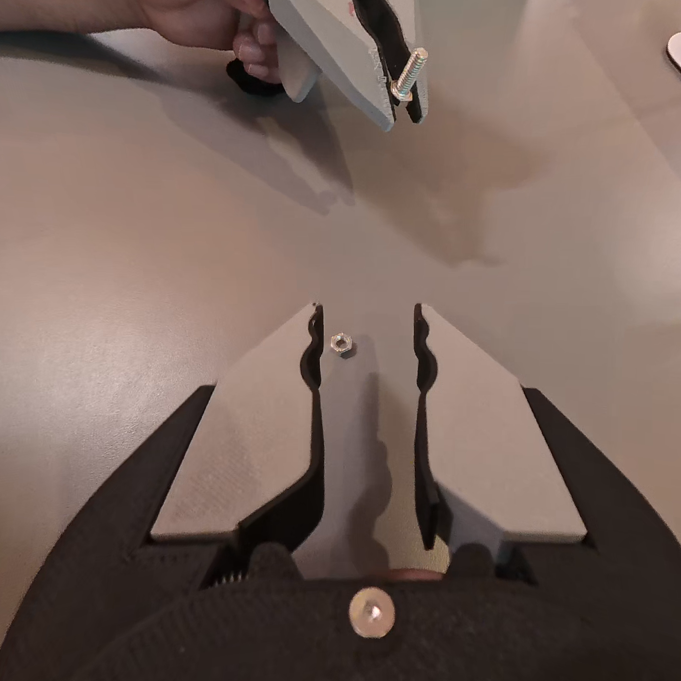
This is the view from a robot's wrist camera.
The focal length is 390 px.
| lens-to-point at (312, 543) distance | 156 millimeters. |
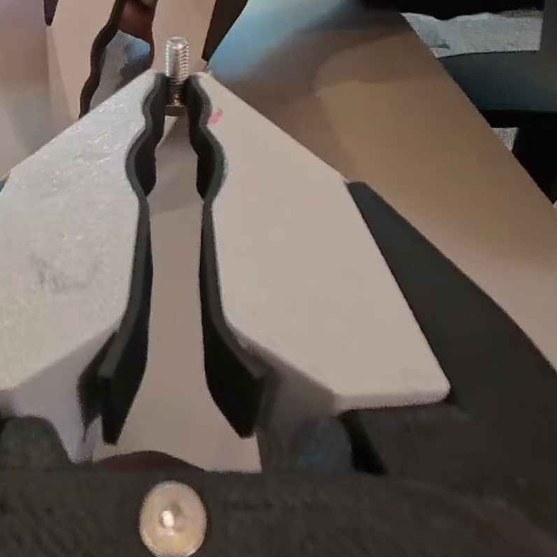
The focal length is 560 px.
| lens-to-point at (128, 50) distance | 312 millimeters. |
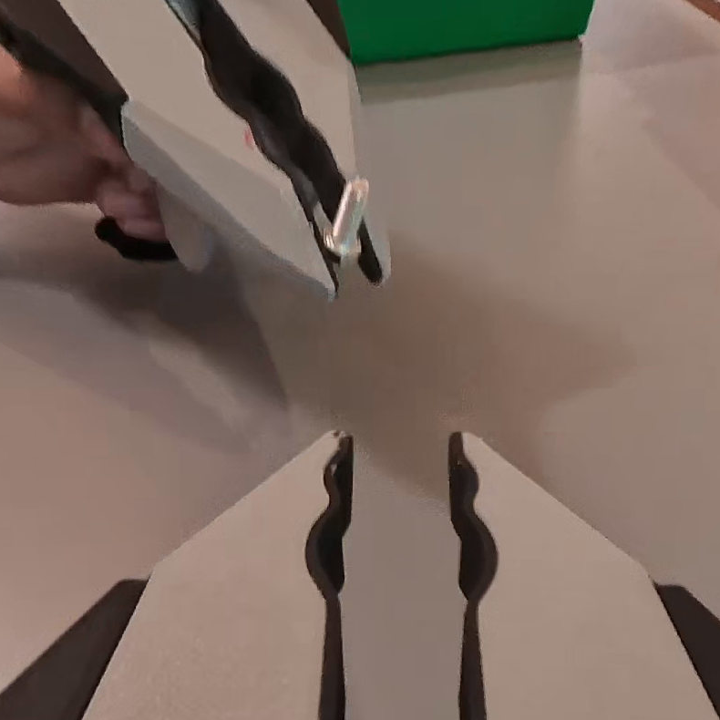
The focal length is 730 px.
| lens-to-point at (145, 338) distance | 294 millimeters. |
